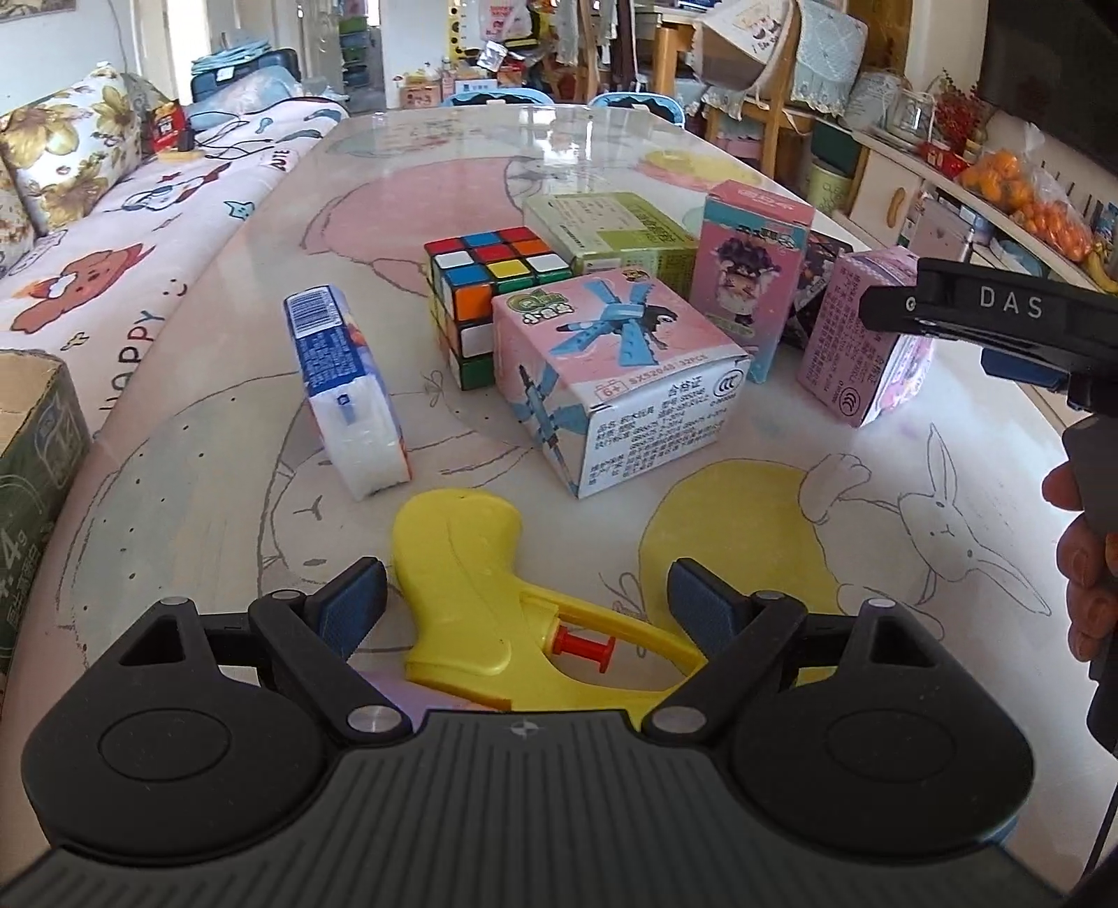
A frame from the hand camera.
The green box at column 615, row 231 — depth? 0.23 meters
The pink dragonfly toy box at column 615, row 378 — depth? 0.15 meters
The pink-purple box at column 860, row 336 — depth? 0.19 meters
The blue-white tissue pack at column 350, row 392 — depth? 0.15 meters
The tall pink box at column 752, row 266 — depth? 0.19 meters
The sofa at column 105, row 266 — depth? 0.59 meters
